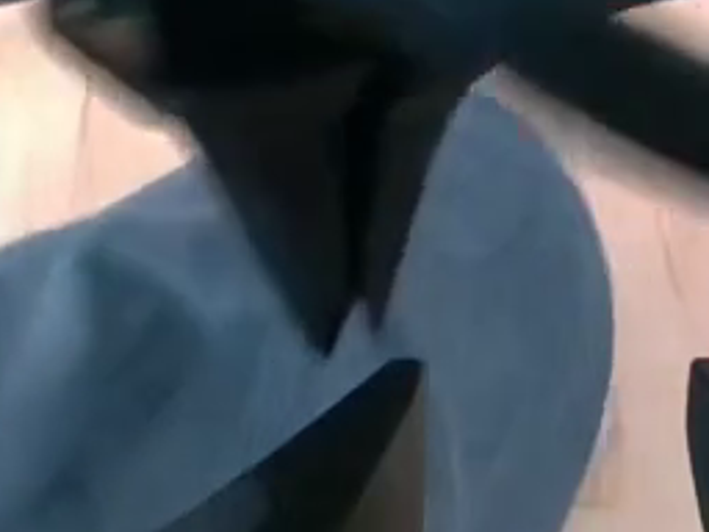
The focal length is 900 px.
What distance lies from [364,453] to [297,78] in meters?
0.062

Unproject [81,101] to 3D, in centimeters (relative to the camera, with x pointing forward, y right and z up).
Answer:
(35.2, -10.0, 6.2)

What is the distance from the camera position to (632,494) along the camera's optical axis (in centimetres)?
27.2

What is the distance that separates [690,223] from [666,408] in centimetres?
7.0

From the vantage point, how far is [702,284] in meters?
0.298

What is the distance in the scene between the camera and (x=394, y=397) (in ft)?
0.308

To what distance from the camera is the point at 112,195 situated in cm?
33.3

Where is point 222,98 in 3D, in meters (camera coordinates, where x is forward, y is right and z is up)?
(0.122, -0.017, 0.022)

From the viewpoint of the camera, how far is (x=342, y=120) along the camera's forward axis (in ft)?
0.471

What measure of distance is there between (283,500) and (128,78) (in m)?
0.072

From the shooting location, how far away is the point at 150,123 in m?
0.345

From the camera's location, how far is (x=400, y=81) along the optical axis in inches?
5.76

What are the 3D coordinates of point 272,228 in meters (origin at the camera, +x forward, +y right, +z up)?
(0.150, -0.013, 0.006)

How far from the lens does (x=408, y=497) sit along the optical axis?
3.64 inches

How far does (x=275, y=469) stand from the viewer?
0.259ft

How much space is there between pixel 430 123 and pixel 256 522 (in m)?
0.096
